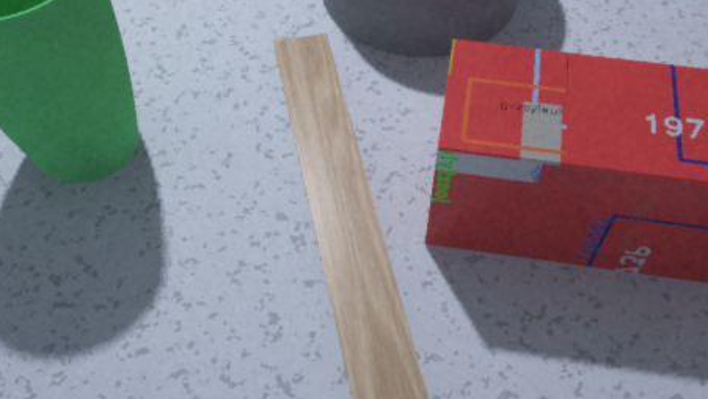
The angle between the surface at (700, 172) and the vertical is 89°.
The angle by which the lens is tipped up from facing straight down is 36°.
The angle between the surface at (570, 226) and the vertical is 0°.
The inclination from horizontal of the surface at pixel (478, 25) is 90°.
